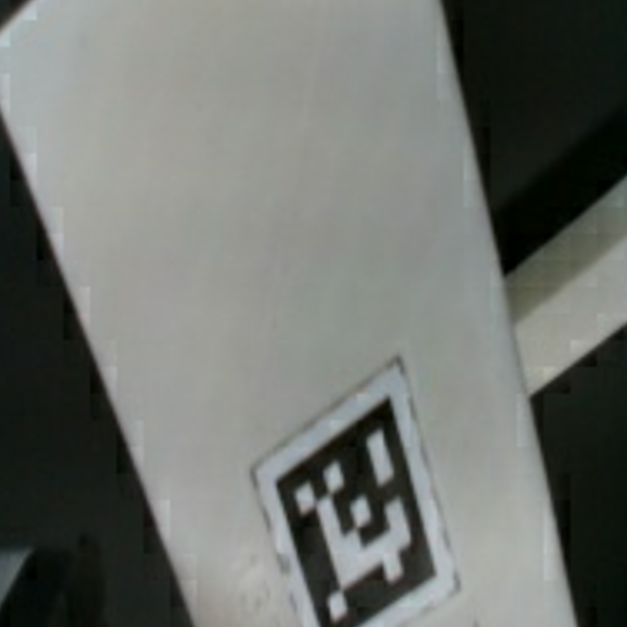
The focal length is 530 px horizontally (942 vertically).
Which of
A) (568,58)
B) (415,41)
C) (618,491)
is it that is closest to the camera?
(415,41)

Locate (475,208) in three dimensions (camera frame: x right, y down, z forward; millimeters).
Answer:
(22, -8, 71)

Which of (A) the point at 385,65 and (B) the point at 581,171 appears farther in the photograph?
(B) the point at 581,171

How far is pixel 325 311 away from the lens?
7.5 cm

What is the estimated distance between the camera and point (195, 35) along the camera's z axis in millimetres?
69

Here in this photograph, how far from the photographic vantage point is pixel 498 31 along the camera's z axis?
0.737 feet

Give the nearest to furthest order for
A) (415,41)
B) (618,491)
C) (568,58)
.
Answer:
(415,41) < (568,58) < (618,491)

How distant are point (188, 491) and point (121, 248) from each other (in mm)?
23

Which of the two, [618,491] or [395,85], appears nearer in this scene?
[395,85]

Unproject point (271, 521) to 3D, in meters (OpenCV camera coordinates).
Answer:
(-0.006, 0.018, 0.082)

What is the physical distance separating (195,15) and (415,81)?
29 millimetres

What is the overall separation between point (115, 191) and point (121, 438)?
8.55 inches

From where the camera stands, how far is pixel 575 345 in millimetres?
220

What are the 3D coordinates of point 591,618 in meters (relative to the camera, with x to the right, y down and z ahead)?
(0.151, 0.093, 0.281)

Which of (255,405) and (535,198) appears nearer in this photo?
(255,405)

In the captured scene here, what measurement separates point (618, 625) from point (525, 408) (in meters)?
0.260

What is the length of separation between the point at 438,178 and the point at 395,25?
13 millimetres

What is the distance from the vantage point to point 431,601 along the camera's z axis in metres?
0.083

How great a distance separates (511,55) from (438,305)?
17.8 centimetres

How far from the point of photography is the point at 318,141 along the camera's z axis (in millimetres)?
71

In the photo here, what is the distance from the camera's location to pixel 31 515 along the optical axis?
0.286 meters

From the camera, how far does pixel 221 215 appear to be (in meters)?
0.073

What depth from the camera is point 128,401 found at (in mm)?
80
